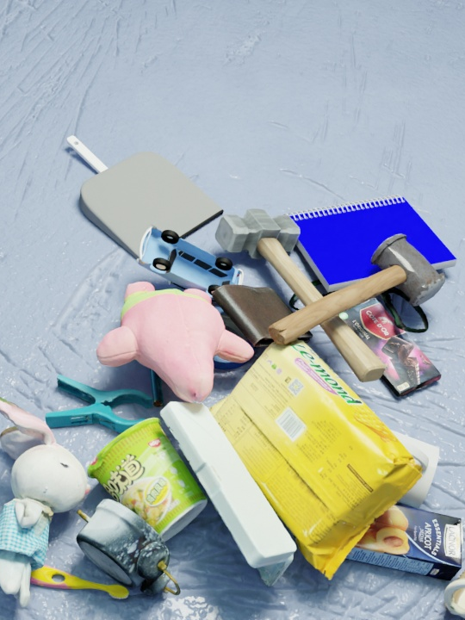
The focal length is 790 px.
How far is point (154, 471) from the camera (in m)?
0.81
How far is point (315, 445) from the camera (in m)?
0.84
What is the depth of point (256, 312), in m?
1.02
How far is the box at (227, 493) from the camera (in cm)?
84.1
